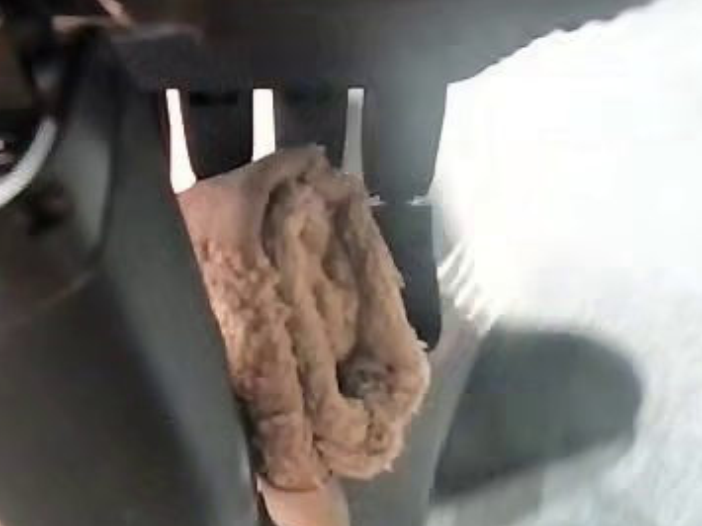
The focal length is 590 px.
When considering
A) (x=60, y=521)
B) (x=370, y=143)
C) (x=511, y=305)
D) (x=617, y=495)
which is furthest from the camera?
(x=511, y=305)

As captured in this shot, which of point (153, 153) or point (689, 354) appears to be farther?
point (689, 354)

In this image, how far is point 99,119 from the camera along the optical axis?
0.192ft

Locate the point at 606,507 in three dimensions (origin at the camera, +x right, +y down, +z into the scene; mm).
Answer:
(62, 61, 162)

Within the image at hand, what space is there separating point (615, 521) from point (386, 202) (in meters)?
0.10

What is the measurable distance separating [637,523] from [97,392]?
0.465 feet

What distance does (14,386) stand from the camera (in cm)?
6.1

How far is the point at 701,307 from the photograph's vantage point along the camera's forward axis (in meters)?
0.19

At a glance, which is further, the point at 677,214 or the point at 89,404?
the point at 677,214

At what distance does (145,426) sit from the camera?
7.2cm

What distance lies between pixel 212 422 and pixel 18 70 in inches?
2.13

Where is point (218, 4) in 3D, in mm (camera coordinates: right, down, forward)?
(-13, -26, 57)

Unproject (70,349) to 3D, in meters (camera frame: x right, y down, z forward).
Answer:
(-0.030, 0.009, 0.061)

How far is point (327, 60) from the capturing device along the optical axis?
7.0 cm

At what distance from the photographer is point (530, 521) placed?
165 millimetres

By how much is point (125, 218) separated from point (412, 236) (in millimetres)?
72

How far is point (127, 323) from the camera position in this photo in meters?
0.07

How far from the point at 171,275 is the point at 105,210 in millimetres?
17

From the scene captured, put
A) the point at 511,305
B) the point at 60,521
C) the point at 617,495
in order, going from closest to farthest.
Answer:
the point at 60,521 → the point at 617,495 → the point at 511,305

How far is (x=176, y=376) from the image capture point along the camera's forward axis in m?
0.08

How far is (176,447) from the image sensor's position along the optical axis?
0.257 ft

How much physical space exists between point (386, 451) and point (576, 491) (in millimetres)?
81
